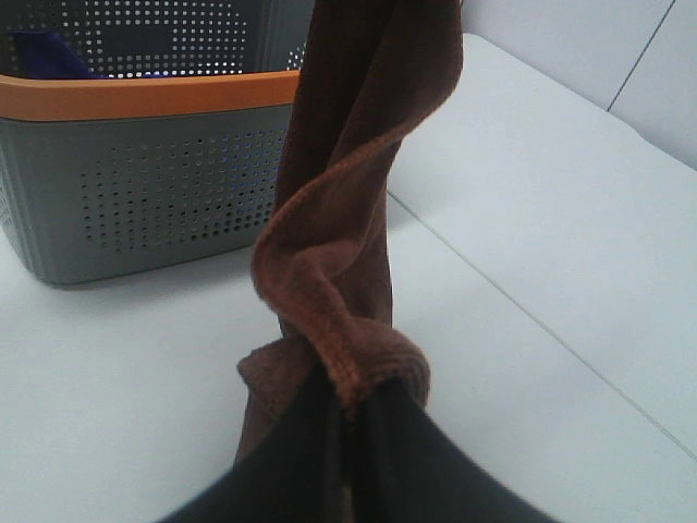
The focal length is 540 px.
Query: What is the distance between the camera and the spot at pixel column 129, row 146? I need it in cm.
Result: Roughly 30 centimetres
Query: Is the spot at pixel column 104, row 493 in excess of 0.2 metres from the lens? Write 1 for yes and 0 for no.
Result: 1
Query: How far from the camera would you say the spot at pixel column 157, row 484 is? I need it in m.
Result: Roughly 0.29 metres
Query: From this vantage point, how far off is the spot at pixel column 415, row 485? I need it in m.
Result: Roughly 0.07 metres
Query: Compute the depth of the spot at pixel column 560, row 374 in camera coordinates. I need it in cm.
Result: Roughly 39 centimetres
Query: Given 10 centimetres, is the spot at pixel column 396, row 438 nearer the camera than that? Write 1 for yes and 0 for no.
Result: 1
